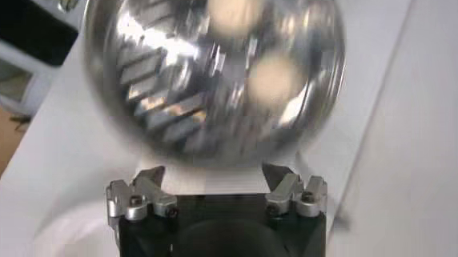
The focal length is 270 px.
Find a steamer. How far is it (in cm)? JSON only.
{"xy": [158, 82], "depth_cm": 34.8}
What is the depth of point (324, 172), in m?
0.523
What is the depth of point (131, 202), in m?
0.146
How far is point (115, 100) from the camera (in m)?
0.337
